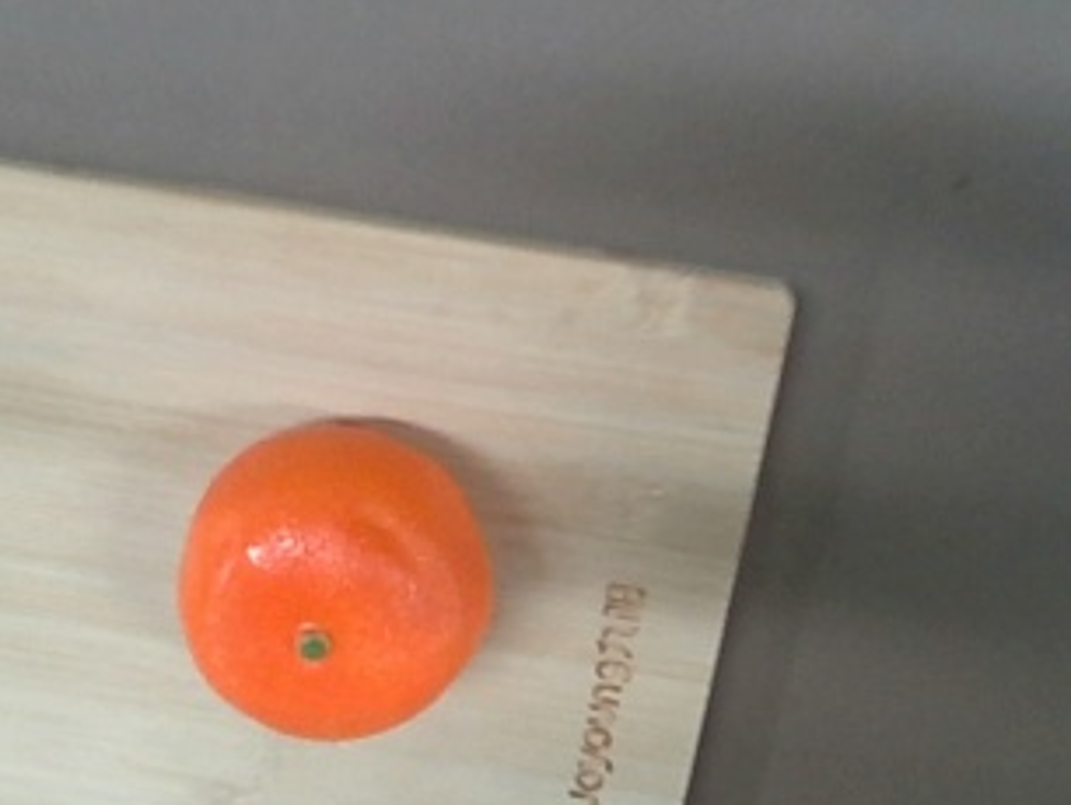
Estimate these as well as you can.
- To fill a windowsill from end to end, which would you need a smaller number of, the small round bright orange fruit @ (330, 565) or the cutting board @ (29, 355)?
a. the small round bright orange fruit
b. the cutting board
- b
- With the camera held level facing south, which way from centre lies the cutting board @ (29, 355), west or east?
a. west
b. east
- b
